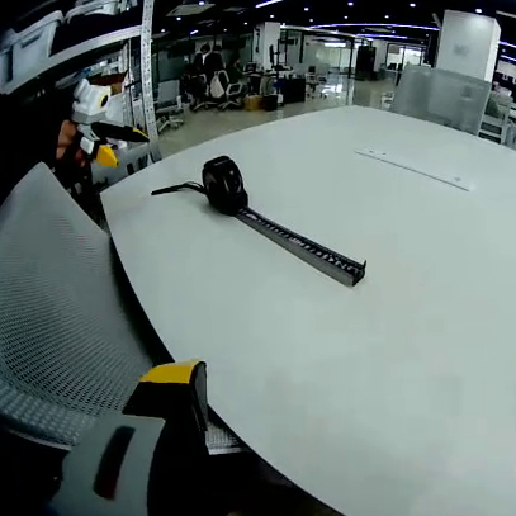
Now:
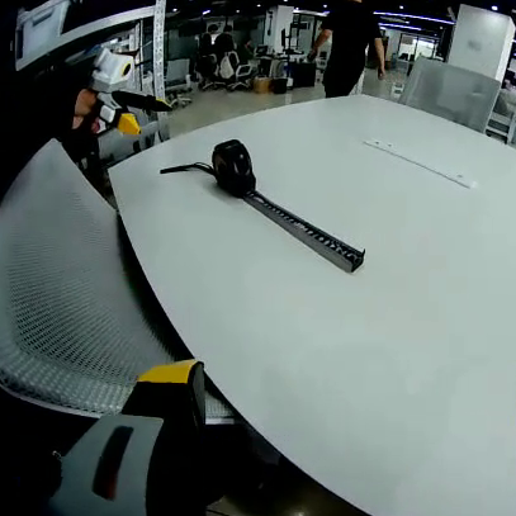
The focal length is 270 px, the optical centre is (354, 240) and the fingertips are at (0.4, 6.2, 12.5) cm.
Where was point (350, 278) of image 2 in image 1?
[350, 291]
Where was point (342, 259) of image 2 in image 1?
[343, 272]
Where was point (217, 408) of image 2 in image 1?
[220, 438]
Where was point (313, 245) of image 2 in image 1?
[311, 260]
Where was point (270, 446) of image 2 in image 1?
[272, 469]
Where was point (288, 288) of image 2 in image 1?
[286, 306]
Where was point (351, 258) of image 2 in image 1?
[352, 270]
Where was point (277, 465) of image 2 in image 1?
[286, 487]
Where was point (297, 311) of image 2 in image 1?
[297, 329]
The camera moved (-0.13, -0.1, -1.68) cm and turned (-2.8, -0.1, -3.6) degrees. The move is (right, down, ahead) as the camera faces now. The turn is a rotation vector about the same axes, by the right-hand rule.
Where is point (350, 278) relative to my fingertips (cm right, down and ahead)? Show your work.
Same point in image 1: (350, 291)
Lens distortion: small
Corrected for the turn = (350, 291) rotated by (2.8, 0.1, 3.6) degrees = (348, 277)
Parallax in x = 348 - 350 = -2 px, too small to triangulate
Depth: about 33.0 cm
Right of the camera = (x - centre x) * depth / focal length = (350 - 354) * 33.0 / 270 = -0.5 cm
Down from the camera = (y - centre y) * depth / focal length = (278 - 240) * 33.0 / 270 = 4.6 cm
From the fingertips = (right, down, depth) - fingertips = (-0.5, 4.6, 33.0) - (0.4, 6.2, 12.5) = (-0.9, -1.6, 20.5) cm
Between the fingers? no
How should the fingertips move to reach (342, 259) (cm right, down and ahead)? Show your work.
Same point in image 1: (343, 272)
Lens distortion: small
Corrected for the turn = (343, 272) rotated by (2.8, 0.1, 3.6) degrees = (342, 258)
Parallax in y = 258 - 259 = -1 px, too small to triangulate
Depth: about 33.5 cm
Right of the camera = (x - centre x) * depth / focal length = (342 - 354) * 33.5 / 270 = -1.5 cm
Down from the camera = (y - centre y) * depth / focal length = (259 - 240) * 33.5 / 270 = 2.4 cm
From the fingertips = (right, down, depth) - fingertips = (-1.5, 2.4, 33.5) - (0.4, 6.2, 12.5) = (-1.9, -3.8, 21.0) cm
Between the fingers? no
